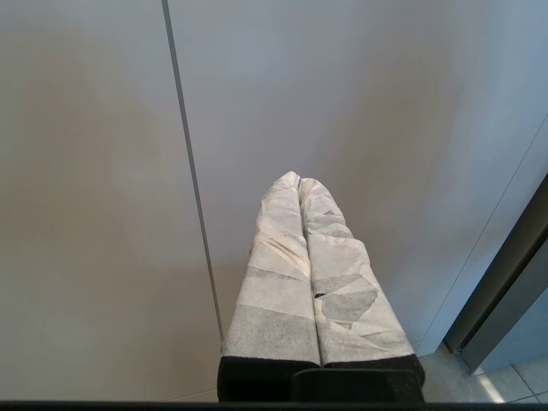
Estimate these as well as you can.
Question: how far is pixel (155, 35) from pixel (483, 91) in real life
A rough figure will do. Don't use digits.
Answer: Three hundred sixty-one millimetres.

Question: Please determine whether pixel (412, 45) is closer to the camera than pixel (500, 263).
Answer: Yep.

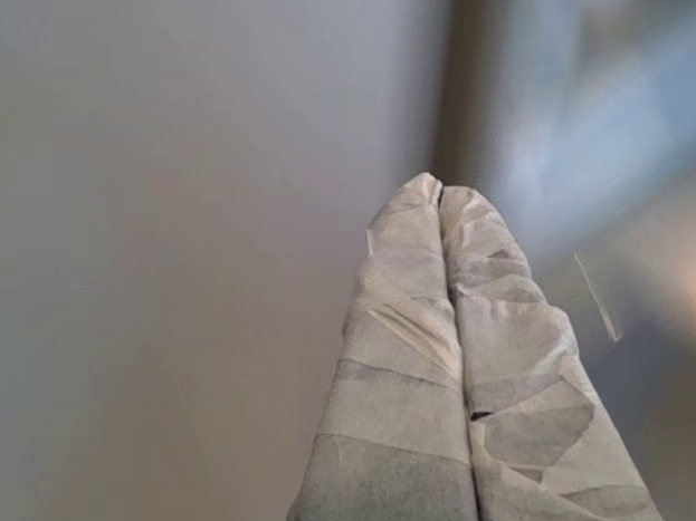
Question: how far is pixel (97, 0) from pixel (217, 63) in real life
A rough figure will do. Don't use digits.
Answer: Forty-five millimetres.

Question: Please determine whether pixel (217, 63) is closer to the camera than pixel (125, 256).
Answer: Yep.

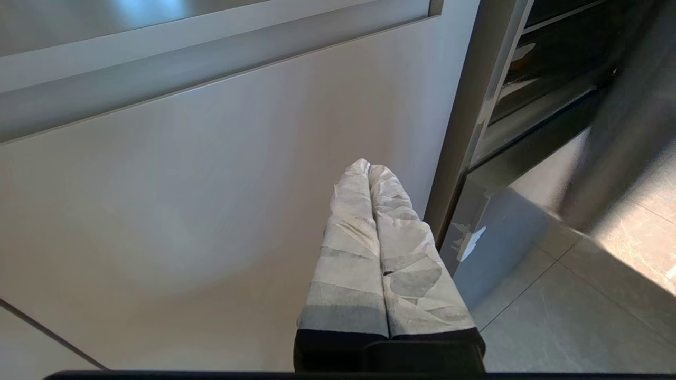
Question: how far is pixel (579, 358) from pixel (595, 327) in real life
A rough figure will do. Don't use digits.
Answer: One hundred thirty-nine millimetres.

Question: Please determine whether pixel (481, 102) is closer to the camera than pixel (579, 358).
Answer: Yep.

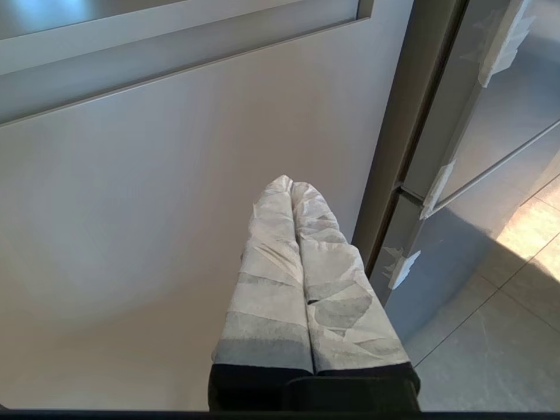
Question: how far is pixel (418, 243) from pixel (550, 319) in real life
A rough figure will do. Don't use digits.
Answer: Nine hundred eighty-five millimetres.

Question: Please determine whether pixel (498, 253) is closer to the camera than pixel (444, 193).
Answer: Nope.

